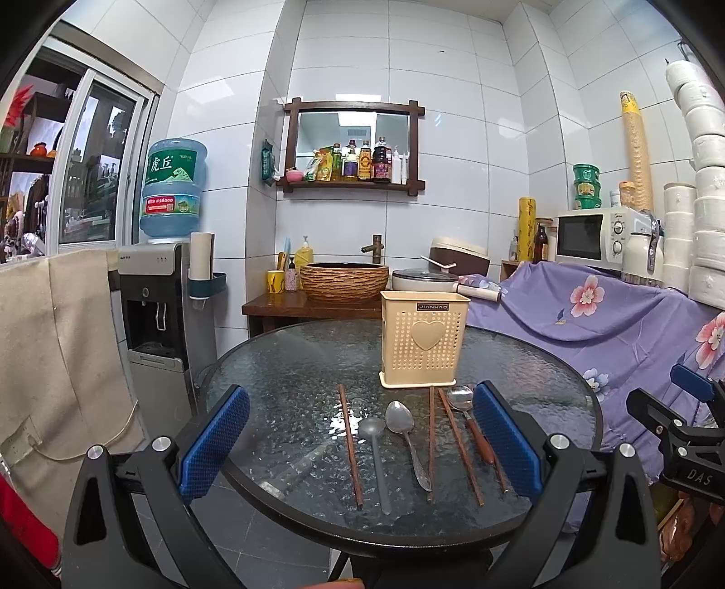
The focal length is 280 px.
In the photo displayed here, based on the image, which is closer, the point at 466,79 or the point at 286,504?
the point at 286,504

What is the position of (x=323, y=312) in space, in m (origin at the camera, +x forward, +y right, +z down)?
(1.042, -0.145, 0.028)

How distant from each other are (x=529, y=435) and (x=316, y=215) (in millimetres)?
1479

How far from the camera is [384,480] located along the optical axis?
25.2cm

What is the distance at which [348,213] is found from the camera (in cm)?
142.4

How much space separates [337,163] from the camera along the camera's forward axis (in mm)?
1293

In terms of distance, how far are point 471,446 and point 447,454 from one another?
3.7cm

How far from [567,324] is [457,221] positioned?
861 millimetres

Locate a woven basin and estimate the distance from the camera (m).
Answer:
(343, 281), 1.056 m

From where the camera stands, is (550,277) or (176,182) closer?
(176,182)

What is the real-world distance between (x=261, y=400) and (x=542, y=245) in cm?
134.8

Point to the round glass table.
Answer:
(281, 390)

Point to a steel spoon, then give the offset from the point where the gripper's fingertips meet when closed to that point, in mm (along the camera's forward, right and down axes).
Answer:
(398, 417), offset (217, 50, 115)

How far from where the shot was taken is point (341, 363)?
560 millimetres

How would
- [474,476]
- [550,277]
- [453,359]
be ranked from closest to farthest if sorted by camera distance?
[474,476]
[453,359]
[550,277]

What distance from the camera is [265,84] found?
3.031 ft

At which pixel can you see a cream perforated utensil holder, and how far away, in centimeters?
(424,340), 44.1 centimeters

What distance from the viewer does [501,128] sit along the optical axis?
130.8 cm

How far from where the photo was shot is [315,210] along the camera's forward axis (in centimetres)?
141.8

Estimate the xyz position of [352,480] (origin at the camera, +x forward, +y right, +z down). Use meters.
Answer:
(0.251, -0.009, 0.186)

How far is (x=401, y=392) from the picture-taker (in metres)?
0.446

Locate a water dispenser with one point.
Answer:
(159,299)

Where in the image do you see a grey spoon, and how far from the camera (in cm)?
[376,458], 28.7 cm
